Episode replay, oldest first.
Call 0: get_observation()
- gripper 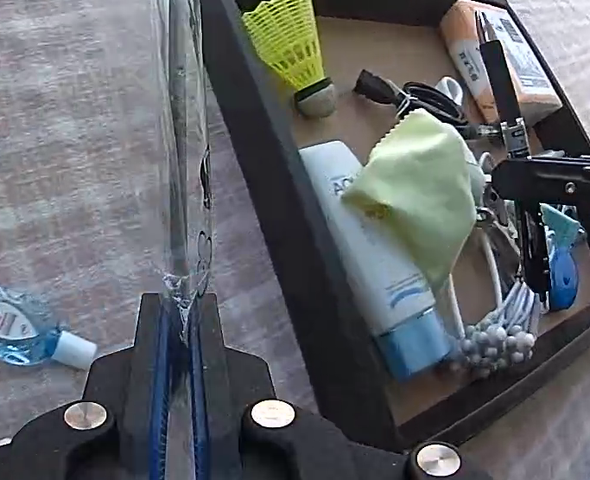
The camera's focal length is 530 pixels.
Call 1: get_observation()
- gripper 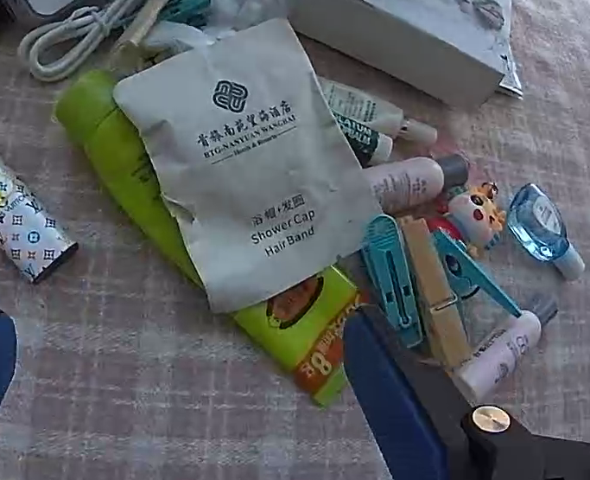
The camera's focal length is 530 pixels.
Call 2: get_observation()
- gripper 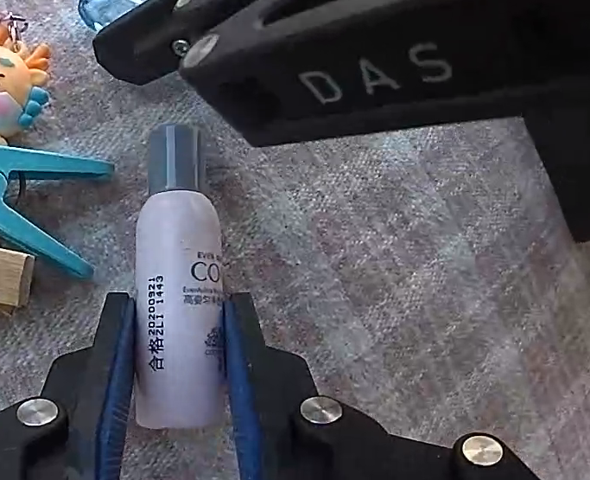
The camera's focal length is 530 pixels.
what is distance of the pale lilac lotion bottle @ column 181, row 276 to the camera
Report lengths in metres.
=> 0.114
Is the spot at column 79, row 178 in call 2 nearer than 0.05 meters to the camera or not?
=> No.
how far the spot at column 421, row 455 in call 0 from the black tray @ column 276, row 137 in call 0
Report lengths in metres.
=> 0.208
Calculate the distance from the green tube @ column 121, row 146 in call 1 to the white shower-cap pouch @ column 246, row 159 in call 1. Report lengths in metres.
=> 0.045
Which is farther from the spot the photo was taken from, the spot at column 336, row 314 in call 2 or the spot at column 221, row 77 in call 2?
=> spot at column 336, row 314 in call 2
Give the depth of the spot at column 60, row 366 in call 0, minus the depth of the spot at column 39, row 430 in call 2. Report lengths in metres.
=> 0.144
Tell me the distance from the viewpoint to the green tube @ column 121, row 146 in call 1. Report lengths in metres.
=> 0.178
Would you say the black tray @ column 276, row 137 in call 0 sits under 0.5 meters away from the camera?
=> Yes.
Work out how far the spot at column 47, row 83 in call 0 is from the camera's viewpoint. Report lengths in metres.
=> 0.260
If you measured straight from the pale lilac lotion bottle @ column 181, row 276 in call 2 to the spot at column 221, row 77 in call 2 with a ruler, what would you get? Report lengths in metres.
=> 0.059
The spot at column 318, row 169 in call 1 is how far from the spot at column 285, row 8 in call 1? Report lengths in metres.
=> 0.090
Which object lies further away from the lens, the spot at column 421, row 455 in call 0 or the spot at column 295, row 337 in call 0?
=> spot at column 295, row 337 in call 0
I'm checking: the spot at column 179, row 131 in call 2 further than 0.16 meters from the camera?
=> No.
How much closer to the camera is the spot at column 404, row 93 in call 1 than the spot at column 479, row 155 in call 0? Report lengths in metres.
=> 0.154
